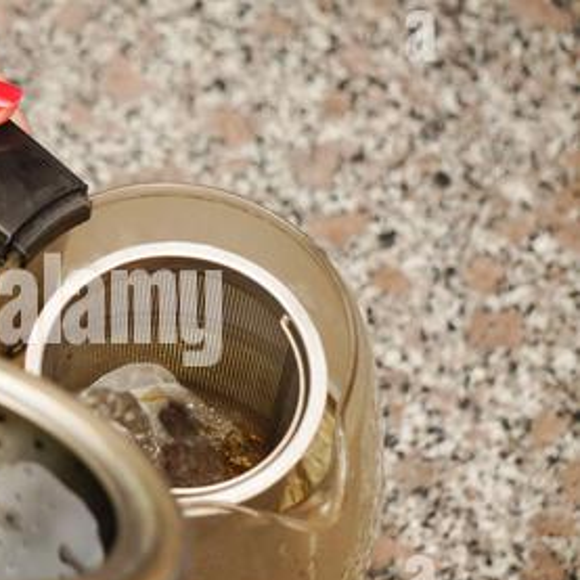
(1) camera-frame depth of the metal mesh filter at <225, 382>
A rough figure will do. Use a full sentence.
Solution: The metal mesh filter at <225, 382> lies at roughly 48 centimeters from the camera.
